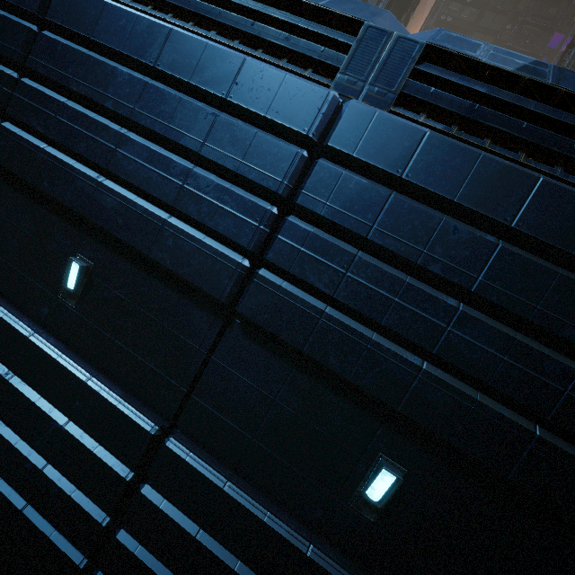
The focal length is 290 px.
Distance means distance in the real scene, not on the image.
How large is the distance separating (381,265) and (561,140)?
2.98 metres

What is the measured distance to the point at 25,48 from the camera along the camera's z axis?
551cm

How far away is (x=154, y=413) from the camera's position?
199 inches

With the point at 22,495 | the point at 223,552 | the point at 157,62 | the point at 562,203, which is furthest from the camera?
the point at 22,495

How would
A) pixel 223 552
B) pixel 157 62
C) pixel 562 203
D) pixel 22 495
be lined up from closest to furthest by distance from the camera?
pixel 562 203
pixel 223 552
pixel 157 62
pixel 22 495

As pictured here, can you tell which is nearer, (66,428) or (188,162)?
(188,162)

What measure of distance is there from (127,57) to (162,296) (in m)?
4.20

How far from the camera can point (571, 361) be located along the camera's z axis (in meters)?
3.56

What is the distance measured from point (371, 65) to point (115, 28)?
448cm

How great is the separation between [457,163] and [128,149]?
5164mm

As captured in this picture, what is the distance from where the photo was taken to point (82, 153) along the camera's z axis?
513 cm

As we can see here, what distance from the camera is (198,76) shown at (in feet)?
15.3

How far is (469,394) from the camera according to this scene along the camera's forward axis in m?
3.74

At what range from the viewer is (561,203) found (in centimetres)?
355

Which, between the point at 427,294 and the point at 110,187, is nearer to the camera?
the point at 427,294

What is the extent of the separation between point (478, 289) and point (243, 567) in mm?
5363

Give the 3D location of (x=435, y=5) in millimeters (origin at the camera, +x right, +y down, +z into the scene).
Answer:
(20884, -39800, 40625)

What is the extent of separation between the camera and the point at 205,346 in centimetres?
479

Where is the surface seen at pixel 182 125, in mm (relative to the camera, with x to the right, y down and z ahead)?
(-1714, -2655, 4707)

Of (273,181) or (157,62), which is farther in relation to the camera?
(157,62)

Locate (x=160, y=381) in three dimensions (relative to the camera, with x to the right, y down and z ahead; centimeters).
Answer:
(-219, 162, 496)

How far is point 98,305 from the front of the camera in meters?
5.26

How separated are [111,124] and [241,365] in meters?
4.77
